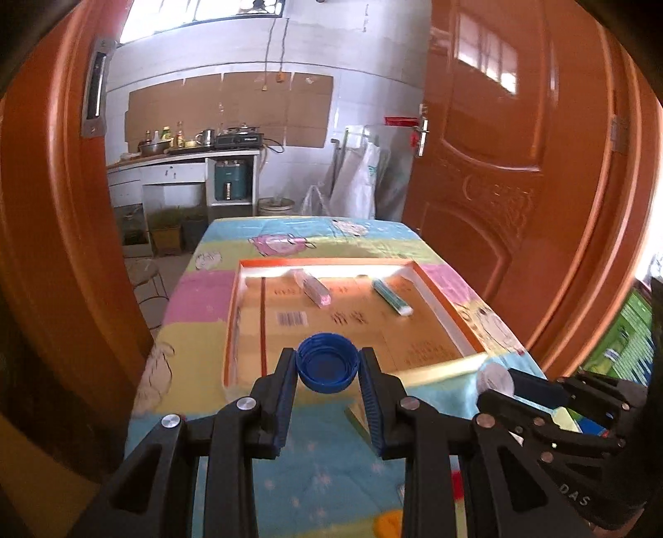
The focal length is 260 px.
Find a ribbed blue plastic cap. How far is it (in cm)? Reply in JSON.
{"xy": [327, 359], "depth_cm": 12.0}
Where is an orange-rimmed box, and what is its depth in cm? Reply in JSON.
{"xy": [427, 346], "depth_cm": 31.0}
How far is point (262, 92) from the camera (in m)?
1.50
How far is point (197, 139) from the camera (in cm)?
155.5
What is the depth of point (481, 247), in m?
0.70
